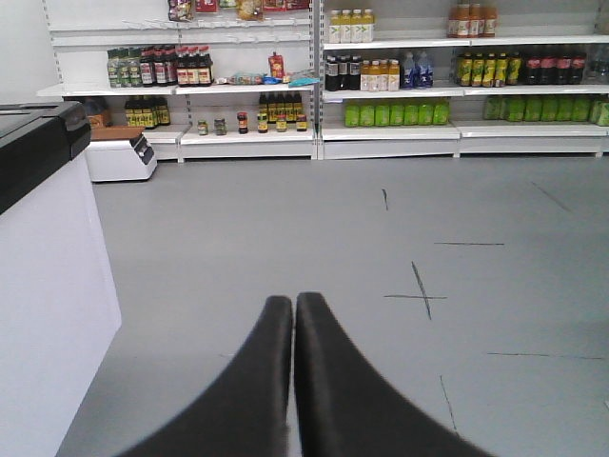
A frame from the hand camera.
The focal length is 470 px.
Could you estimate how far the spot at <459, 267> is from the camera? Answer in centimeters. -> approximately 190.6 centimeters
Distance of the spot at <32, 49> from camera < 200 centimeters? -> no
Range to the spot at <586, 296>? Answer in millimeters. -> approximately 1706 millimeters
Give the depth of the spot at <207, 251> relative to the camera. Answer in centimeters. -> approximately 206.7 centimeters
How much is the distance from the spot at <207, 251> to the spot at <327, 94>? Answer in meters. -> approximately 1.545 meters
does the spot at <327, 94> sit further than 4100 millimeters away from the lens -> no
